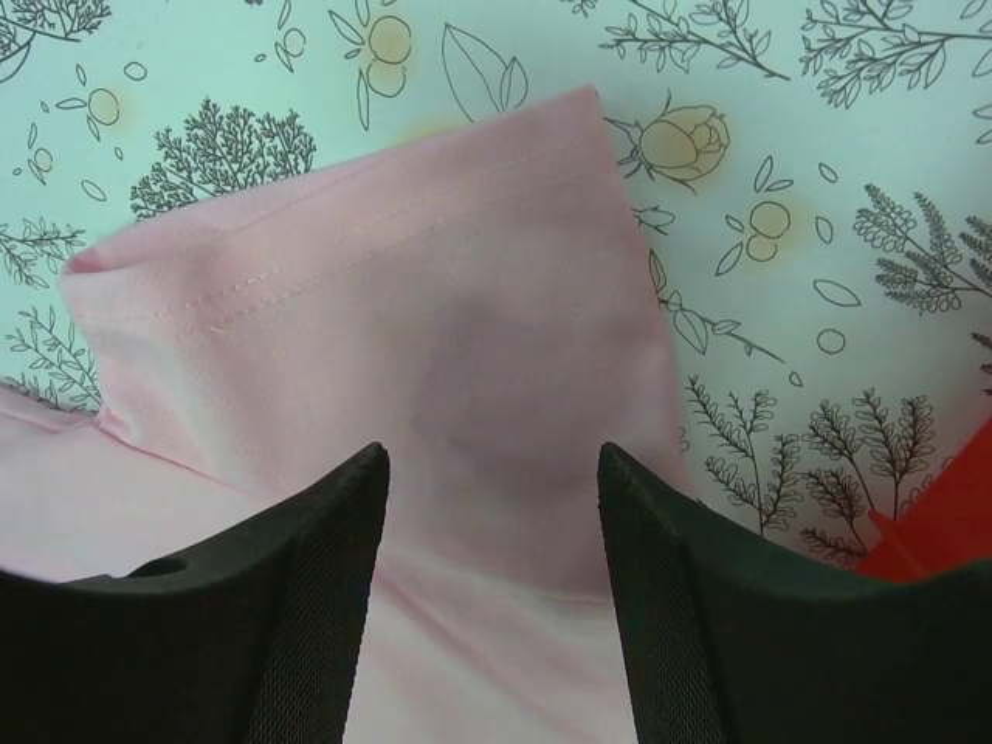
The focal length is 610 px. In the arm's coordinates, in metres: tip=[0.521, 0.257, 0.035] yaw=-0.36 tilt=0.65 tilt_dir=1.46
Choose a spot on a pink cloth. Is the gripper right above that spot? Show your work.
Pink cloth: at (439, 298)
Where the gripper would land: (501, 437)
Offset right in the image ≈ -0.016 m
Offset up in the image ≈ 0.037 m
Image right, in the arm's axes = (cos(yaw), sin(yaw)) = (cos(-0.36), sin(-0.36)) = (0.936, -0.352)
Image up, in the arm's axes = (-sin(yaw), cos(yaw)) = (0.352, 0.936)
Move = offset right × image right + offset up × image up = -0.016 × (0.936, -0.352) + 0.037 × (0.352, 0.936) = (-0.002, 0.040) m
Target = tip + move = (0.521, 0.257) + (-0.002, 0.040) = (0.519, 0.297) m
Length of the move = √((-0.002)² + 0.040²) = 0.040 m
Lined up (within 0.02 m)? 0.040 ≥ 0.02, so no
